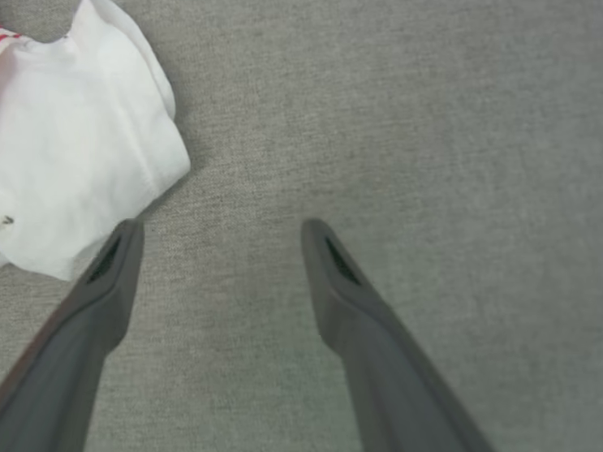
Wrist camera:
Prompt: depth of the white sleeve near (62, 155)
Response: 125 mm

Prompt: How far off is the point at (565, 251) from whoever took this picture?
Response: 167 mm

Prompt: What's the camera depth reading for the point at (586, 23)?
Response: 175 mm

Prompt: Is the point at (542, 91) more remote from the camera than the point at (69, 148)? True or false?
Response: true

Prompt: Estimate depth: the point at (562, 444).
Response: 162 mm

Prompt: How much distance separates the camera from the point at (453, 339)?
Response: 162 mm

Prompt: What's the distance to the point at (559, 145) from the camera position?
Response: 170 mm

